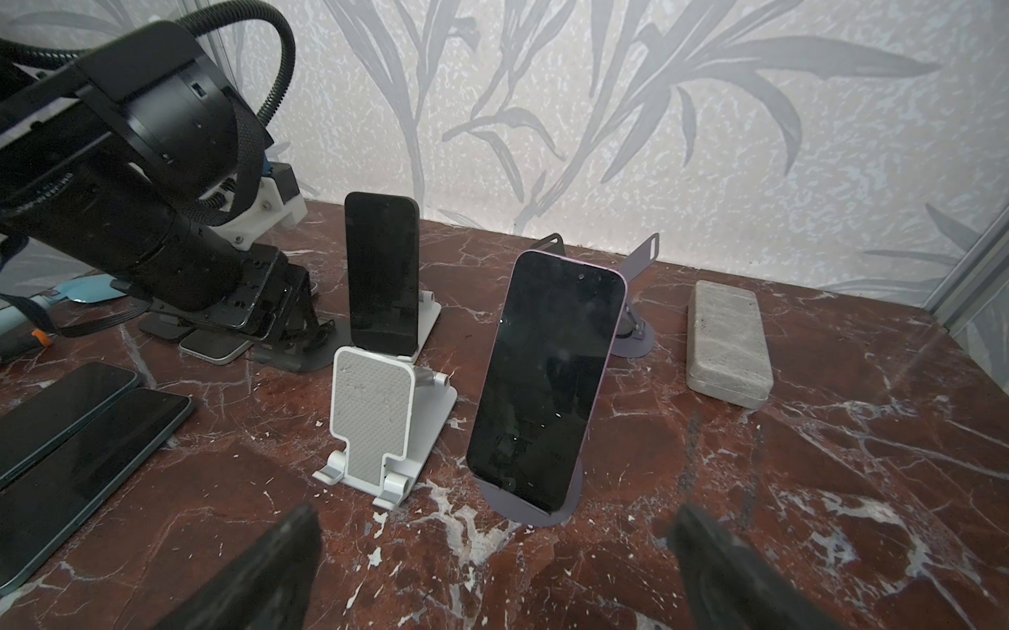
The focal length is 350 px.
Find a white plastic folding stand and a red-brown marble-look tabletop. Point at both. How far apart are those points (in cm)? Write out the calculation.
White plastic folding stand: at (435, 406), depth ≈ 32.3 cm
Red-brown marble-look tabletop: at (820, 463), depth ≈ 29.6 cm
Offset across the image ≈ 32.9 cm
Depth offset = 32.3 - 29.6 = 2.7 cm
Total distance = √(offset across the image² + depth offset²) = √(32.9² + 2.7²) = 33.0 cm
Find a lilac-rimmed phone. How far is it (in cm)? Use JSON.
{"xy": [546, 382], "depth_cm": 22.0}
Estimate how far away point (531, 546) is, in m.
0.246
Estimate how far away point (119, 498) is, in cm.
26.7
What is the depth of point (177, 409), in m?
0.316
